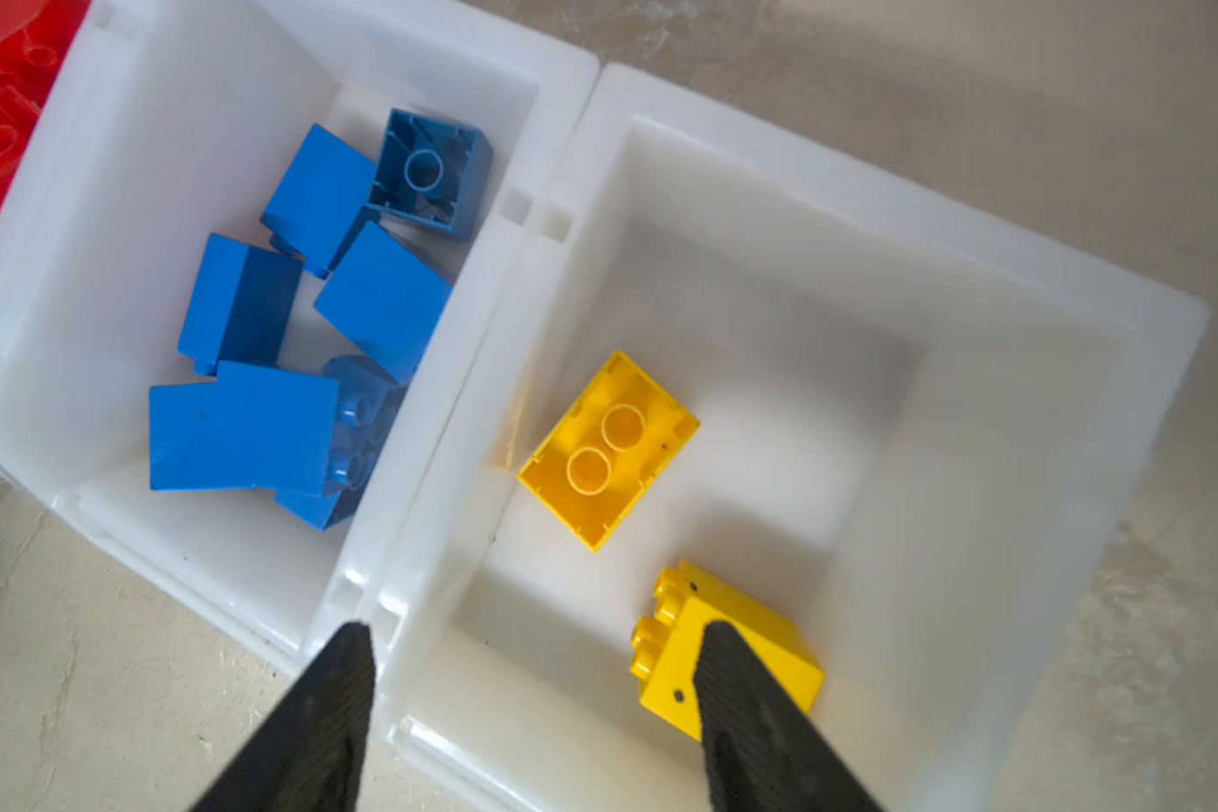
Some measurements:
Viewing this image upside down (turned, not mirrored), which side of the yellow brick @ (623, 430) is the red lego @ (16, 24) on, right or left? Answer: Right.
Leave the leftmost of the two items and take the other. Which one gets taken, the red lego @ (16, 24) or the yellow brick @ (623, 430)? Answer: The yellow brick.
